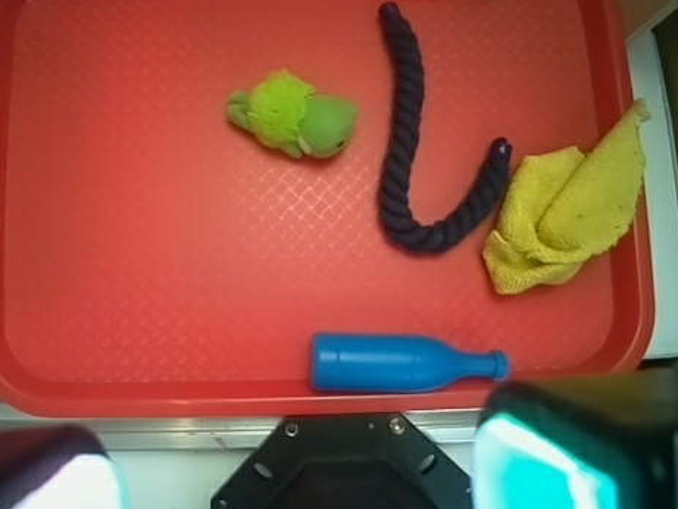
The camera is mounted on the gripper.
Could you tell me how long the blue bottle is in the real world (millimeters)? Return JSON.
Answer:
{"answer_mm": 113}
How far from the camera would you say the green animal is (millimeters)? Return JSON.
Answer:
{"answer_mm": 261}
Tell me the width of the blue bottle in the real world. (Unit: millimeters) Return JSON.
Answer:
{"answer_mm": 31}
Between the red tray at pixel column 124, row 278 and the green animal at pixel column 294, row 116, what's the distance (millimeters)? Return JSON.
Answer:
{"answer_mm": 138}
